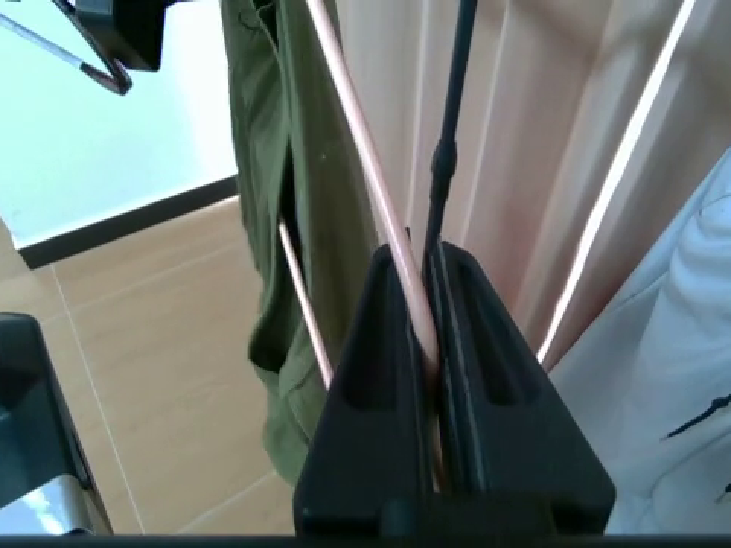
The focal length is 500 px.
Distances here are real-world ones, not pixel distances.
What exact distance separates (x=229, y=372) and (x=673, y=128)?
1.205m

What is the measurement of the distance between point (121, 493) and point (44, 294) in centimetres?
78.9

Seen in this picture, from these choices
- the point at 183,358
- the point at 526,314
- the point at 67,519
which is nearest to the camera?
the point at 67,519

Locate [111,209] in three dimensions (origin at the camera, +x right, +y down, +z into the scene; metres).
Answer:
(-0.906, -0.232, 1.798)

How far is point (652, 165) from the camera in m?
0.547

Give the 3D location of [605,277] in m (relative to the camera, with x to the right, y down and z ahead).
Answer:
(0.328, 0.005, 0.659)

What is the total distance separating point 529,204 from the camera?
735 millimetres

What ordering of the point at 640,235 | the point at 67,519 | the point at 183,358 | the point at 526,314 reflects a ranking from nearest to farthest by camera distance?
the point at 67,519 < the point at 640,235 < the point at 526,314 < the point at 183,358

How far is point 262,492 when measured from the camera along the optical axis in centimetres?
115.9

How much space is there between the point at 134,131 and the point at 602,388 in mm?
1645

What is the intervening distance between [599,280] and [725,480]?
0.385 metres

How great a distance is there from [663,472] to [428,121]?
2.289 feet

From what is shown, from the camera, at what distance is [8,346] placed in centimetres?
48.9

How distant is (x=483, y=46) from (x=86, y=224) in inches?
62.22

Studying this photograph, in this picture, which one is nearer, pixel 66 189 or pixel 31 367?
pixel 31 367

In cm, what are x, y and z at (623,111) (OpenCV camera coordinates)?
(30.2, -19.0, 56.1)

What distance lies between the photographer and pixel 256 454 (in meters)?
1.226

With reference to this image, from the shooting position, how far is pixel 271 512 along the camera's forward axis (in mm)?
1128

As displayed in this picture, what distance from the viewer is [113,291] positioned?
1629 mm

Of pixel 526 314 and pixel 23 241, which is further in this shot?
pixel 23 241

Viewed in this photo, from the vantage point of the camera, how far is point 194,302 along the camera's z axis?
1.575 metres

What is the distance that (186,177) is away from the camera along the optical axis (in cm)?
186.8

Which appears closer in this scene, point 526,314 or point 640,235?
point 640,235
